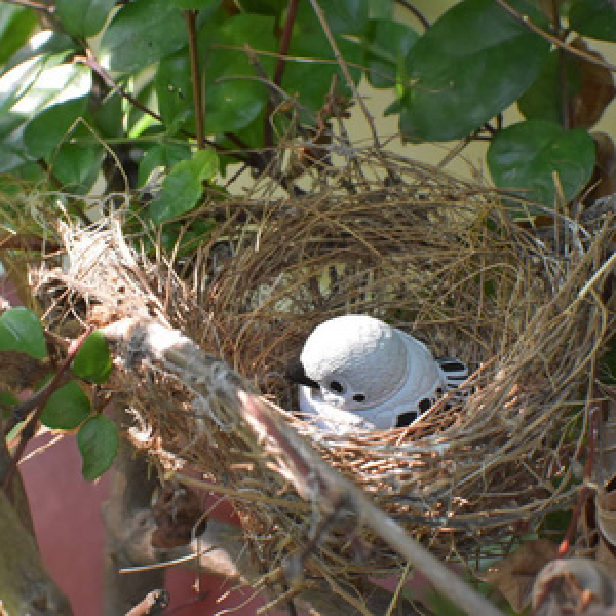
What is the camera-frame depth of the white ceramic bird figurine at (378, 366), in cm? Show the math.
Opposite edges: (288, 373), (468, 373)
Actual span across the view ≈ 4.7 cm
Span in the image = 468 - 288 = 180 px
Focal length ≈ 1890 px
Distance = focal length · actual span / span in the image = 1890 · 4.7 / 180 = 49.4 cm
